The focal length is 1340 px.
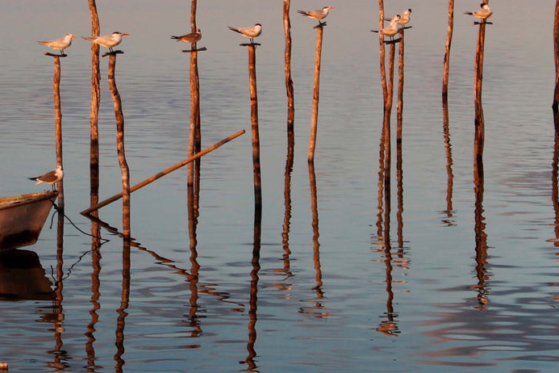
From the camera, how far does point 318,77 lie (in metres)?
26.3

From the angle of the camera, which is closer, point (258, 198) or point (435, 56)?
point (258, 198)

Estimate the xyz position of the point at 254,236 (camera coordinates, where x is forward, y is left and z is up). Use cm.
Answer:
(2167, 41, -80)

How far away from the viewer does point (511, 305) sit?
17594 millimetres

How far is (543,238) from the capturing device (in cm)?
2144

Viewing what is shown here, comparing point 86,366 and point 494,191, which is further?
point 494,191

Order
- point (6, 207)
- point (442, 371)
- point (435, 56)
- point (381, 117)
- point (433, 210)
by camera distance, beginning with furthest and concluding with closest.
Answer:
point (435, 56), point (381, 117), point (433, 210), point (6, 207), point (442, 371)

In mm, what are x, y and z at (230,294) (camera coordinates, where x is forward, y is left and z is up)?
(18207, 669, -1462)

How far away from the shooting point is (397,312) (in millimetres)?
17396

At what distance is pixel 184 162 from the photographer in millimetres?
22600

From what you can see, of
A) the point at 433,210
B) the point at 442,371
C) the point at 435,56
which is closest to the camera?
the point at 442,371

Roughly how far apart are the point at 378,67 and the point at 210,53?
20.8 ft

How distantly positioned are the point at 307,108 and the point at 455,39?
17.3 m

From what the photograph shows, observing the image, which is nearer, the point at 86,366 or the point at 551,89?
the point at 86,366

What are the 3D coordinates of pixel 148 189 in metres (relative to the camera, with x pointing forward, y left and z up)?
(25.27, 2.47, -0.05)

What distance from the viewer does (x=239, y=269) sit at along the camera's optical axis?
19.6 m

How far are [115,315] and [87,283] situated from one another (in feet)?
5.95

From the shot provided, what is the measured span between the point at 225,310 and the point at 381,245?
14.6 ft

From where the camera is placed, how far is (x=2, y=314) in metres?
17.3

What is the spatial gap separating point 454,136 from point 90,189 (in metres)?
10.1

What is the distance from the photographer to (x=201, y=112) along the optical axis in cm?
3360

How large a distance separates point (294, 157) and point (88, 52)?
1872 centimetres

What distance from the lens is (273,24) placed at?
181 ft
